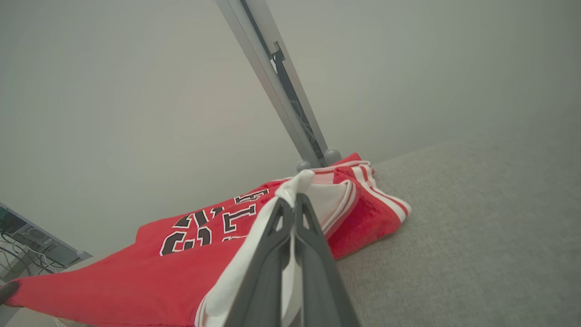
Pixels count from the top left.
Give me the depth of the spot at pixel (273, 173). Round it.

Roughly 59 centimetres

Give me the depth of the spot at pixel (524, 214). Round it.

Roughly 15 centimetres

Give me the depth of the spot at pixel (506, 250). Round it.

Roughly 14 centimetres

